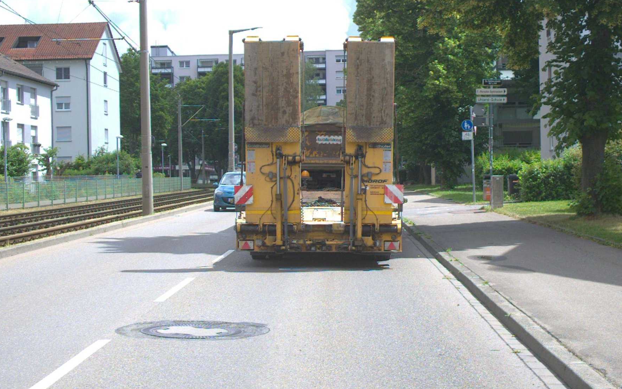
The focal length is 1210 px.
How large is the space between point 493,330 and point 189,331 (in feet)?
9.43

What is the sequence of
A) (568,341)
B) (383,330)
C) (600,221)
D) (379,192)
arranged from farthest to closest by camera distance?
(600,221) → (379,192) → (383,330) → (568,341)

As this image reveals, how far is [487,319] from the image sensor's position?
40.5 feet

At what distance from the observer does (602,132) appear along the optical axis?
88.7 feet

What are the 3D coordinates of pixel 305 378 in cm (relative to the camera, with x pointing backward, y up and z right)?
(-880, -133, -4)

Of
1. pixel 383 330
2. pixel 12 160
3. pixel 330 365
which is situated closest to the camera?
pixel 330 365

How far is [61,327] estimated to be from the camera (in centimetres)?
1153

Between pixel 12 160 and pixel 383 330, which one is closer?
pixel 383 330

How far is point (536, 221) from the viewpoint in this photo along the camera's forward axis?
29.9 metres

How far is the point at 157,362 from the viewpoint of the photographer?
9484 millimetres

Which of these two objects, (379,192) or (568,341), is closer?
(568,341)

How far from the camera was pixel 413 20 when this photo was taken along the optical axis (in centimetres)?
6974

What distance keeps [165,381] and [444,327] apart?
3.80m

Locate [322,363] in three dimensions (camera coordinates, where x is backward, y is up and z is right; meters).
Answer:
(-9.62, -1.34, 0.09)

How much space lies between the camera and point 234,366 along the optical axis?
30.5ft

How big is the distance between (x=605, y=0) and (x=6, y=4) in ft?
69.7

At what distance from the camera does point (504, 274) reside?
639 inches

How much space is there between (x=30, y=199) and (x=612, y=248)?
111 ft

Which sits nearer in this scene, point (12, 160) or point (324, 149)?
point (324, 149)

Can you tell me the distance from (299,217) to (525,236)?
27.0 feet

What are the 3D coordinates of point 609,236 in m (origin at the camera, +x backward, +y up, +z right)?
(-22.05, -0.75, 5.45)

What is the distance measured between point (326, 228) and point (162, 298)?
4535 mm

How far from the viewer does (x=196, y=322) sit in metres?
12.0
